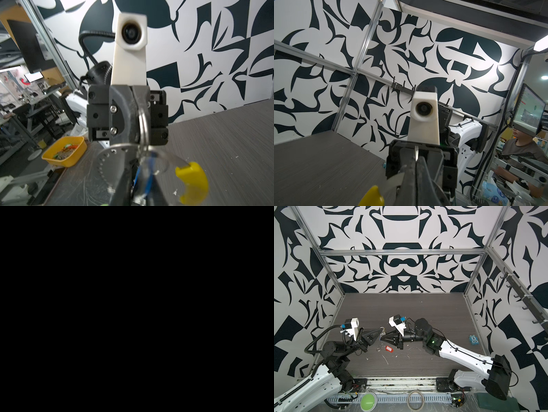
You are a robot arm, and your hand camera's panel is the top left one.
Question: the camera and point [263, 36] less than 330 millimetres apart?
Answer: No

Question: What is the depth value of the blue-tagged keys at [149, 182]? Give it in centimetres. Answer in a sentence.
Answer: The estimated depth of the blue-tagged keys at [149, 182] from the camera is 6.8 centimetres.

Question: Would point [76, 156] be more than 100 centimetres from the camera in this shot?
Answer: No

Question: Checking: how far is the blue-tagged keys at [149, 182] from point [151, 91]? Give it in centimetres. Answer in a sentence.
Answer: The 3D distance between the blue-tagged keys at [149, 182] and point [151, 91] comes to 11.0 centimetres.

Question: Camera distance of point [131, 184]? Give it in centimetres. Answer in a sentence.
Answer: In this image, the depth of point [131, 184] is roughly 6.8 centimetres.

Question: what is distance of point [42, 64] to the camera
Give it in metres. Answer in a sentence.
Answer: Point [42, 64] lies at roughly 0.617 metres from the camera.

